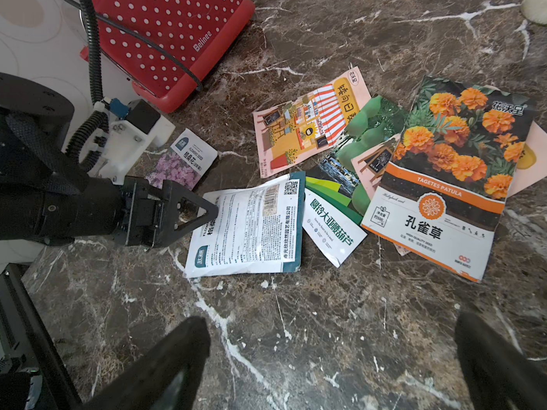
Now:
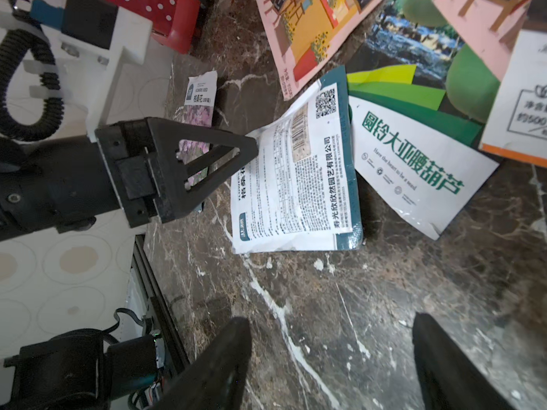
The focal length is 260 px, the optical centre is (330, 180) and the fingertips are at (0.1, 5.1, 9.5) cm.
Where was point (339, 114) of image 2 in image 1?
[298, 196]
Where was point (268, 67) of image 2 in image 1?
[249, 152]
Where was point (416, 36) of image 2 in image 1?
[342, 171]
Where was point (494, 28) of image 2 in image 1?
[371, 181]
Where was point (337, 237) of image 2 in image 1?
[283, 264]
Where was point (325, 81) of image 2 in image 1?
[292, 176]
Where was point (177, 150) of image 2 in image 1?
[179, 202]
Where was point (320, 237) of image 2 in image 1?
[271, 264]
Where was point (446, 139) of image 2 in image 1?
[348, 220]
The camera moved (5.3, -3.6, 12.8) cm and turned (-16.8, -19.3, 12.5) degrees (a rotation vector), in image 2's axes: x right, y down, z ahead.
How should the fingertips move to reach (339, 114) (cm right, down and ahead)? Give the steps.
In image 1: (298, 196)
Lens distortion: small
Corrected for the turn = (298, 196) rotated by (16.8, 19.3, -12.5) degrees = (383, 115)
Shift in x = 383 − 339 = 44 px
Pixels from centre = 383 − 330 = 53 px
Depth = (focal length × move right − pixels from centre × move ahead) ÷ shift = (260 × 5.3 − 53 × 12.8) ÷ 44 = (1378 − 678.4) ÷ 44 = 699.6 ÷ 44 = 15.9 cm
Right of the camera ≈ 0.5 cm
Down from the camera ≈ -3.8 cm
From the fingertips = (right, down, depth) − fingertips = (0.5, -3.8, 15.9) − (0.1, 5.1, 9.5) = (0.4, -8.9, 6.4) cm
Would the fingertips close on that exact spot? no
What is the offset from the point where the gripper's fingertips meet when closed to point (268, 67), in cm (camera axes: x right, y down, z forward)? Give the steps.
In image 1: (249, 152)
Lens distortion: small
Corrected for the turn = (249, 152) rotated by (16.8, 19.3, -12.5) degrees = (324, 83)
Shift in x = 324 − 268 = 56 px
Pixels from centre = 324 − 330 = -6 px
Depth = (focal length × move right − pixels from centre × move ahead) ÷ shift = (260 × 5.3 − (-6) × 12.8) ÷ 56 = (1378 − (-76.8)) ÷ 56 = 1454.8 ÷ 56 = 26.0 cm
Right of the camera ≈ -6.2 cm
Down from the camera ≈ -10.6 cm
From the fingertips = (right, down, depth) − fingertips = (-6.2, -10.6, 26.0) − (0.1, 5.1, 9.5) = (-6.3, -15.7, 16.5) cm
Would the fingertips close on that exact spot? no
